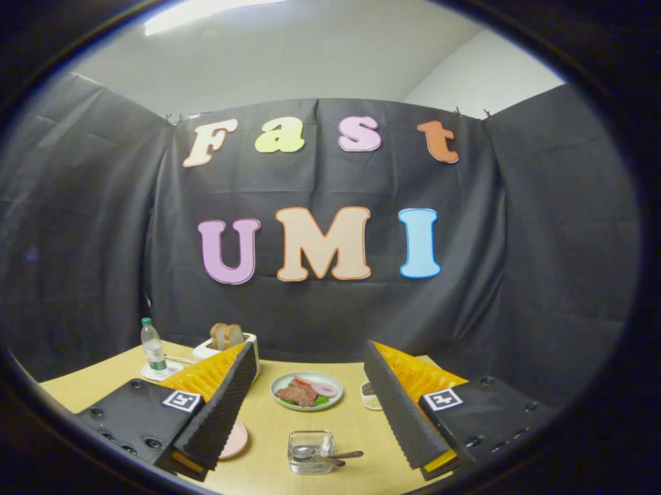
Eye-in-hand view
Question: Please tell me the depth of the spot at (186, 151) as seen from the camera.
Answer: 94.2 cm

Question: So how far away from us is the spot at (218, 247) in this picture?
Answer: 87.4 cm

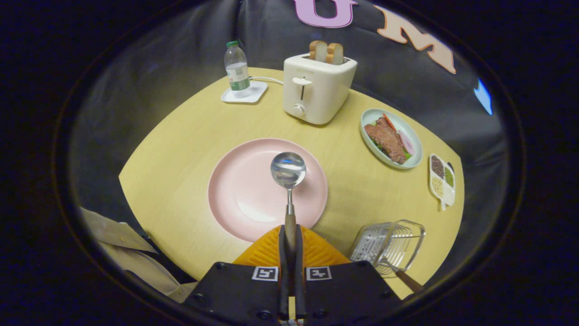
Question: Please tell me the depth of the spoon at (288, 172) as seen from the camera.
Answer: 17.8 cm

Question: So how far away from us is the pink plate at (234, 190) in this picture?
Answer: 25.6 cm

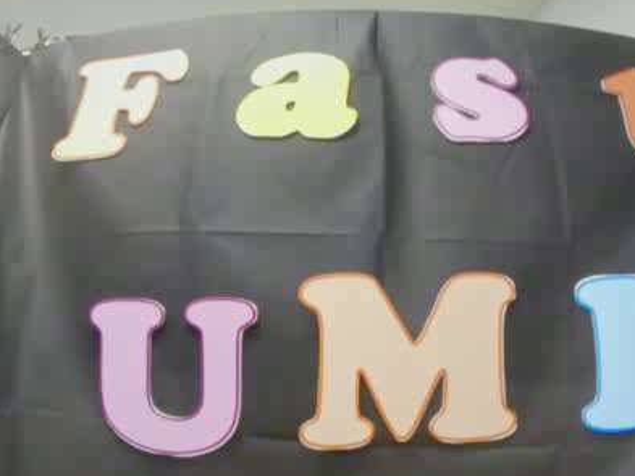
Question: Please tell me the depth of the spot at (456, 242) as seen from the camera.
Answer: 88.8 cm

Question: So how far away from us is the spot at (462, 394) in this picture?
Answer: 77.5 cm

